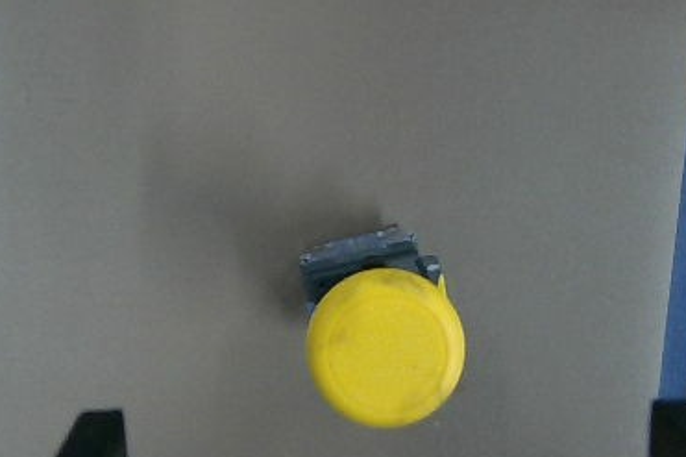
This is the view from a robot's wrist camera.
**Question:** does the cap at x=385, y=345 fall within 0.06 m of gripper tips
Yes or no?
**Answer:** yes

